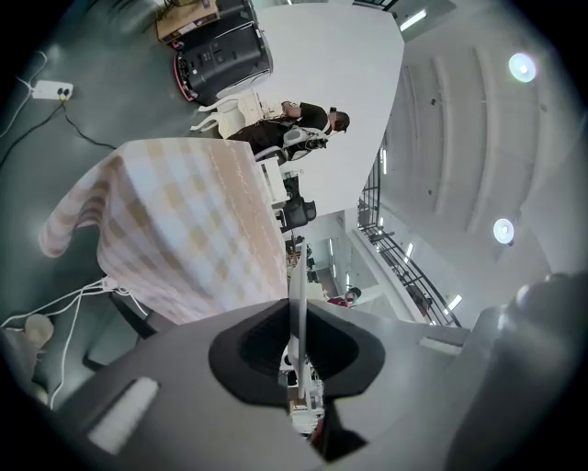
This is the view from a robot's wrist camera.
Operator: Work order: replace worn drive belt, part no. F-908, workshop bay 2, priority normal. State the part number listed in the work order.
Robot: F-908
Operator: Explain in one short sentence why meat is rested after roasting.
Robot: Resting lets the juices settle back through the meat so it stays moist when cut.
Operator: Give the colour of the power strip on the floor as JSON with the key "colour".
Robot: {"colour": "white"}
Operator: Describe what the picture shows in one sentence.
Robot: A sideways fisheye view of a large indoor hall shows a table with a checked cloth, a person in dark clothes near a white wall, cables on the floor, and gripper parts in the foreground.
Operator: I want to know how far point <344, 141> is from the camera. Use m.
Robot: 1.8
